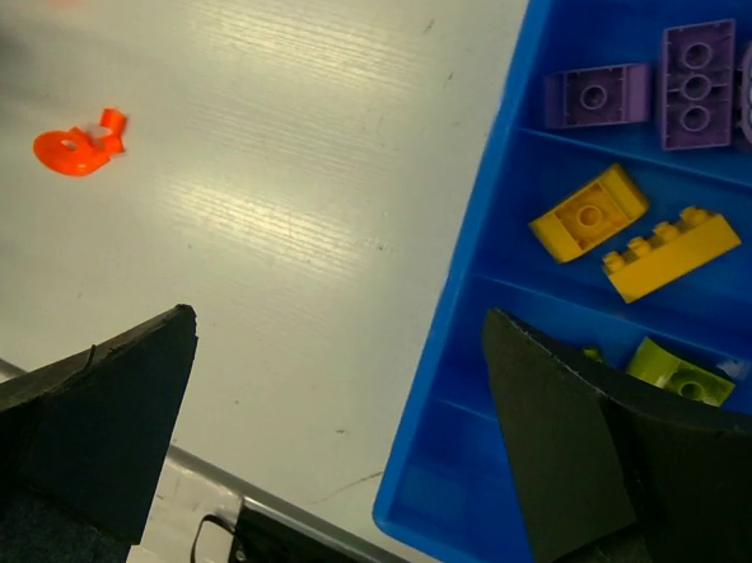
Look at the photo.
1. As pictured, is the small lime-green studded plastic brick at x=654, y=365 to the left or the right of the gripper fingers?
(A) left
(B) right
B
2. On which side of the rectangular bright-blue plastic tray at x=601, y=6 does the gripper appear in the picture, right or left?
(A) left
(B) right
A
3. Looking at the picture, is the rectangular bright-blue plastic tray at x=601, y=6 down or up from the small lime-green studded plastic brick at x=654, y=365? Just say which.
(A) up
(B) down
A
